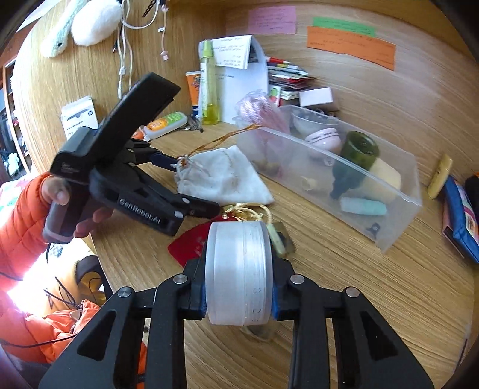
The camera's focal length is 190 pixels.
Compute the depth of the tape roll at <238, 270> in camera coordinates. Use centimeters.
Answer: ~8.3 cm.
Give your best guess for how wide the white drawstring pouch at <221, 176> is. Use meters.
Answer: ~0.103 m.
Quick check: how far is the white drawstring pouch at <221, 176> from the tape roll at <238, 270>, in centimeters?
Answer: ~12.9 cm.
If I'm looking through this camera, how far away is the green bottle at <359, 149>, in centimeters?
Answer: ~14.4 cm.
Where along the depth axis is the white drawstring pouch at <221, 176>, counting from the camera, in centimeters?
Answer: ~19.7 cm.
